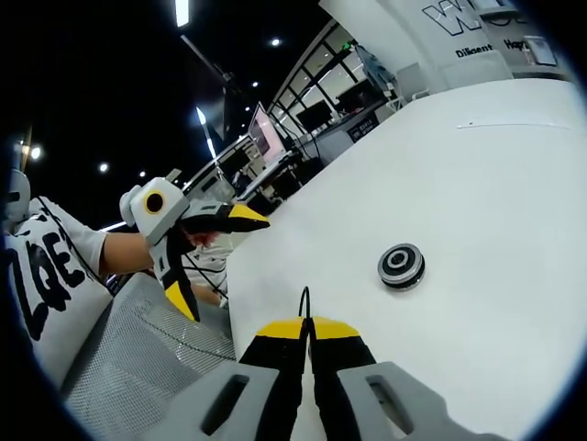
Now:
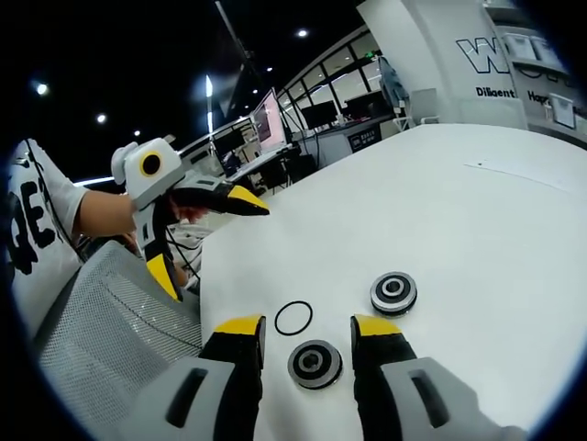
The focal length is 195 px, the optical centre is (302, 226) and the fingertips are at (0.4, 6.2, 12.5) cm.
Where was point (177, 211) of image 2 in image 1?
[192, 239]
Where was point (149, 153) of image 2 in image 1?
[150, 193]
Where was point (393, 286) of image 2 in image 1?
[398, 258]
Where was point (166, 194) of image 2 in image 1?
[176, 225]
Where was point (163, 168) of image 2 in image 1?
[167, 203]
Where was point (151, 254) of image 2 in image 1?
[168, 283]
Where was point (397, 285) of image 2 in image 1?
[402, 256]
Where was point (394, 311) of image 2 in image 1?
[403, 282]
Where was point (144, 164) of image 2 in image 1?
[148, 204]
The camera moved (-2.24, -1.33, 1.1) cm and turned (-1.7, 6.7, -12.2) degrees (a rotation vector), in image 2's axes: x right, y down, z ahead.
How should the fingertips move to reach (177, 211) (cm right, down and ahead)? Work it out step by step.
Match in image 1: (192, 239)
Lens distortion: too large to triangulate
Depth by eye ≈ 23.3 cm
Right of the camera ≈ -17.5 cm
Down from the camera ≈ -2.0 cm
Offset = (right, down, depth) − fingertips = (-17.5, -2.0, 23.3) − (0.4, 6.2, 12.5) = (-17.9, -8.2, 10.8) cm
Between the fingers? no
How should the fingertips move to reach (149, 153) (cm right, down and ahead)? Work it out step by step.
Match in image 1: (150, 193)
Lens distortion: too large to triangulate
Depth by eye ≈ 15.1 cm
Right of the camera ≈ -16.5 cm
Down from the camera ≈ -7.8 cm
Offset = (right, down, depth) − fingertips = (-16.5, -7.8, 15.1) − (0.4, 6.2, 12.5) = (-16.9, -14.0, 2.6) cm
Between the fingers? no
